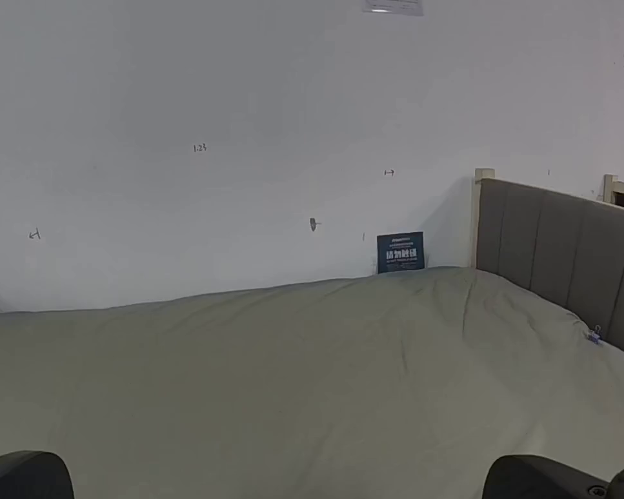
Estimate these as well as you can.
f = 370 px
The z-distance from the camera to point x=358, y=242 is 1.256 meters.
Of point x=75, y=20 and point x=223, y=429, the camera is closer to point x=223, y=429.
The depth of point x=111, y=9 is 0.906 meters.
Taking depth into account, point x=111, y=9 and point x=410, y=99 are 1.030 meters apart.
